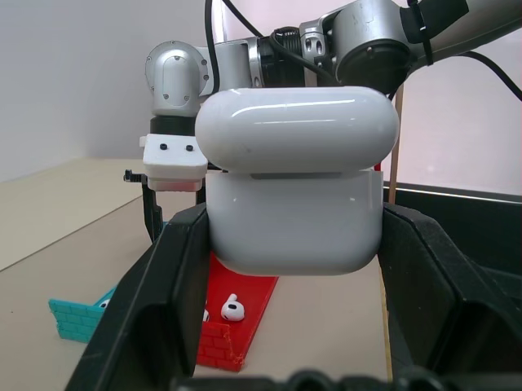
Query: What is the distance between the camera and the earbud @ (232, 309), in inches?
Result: Around 9 inches.
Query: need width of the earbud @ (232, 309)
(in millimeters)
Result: About 16 millimeters.
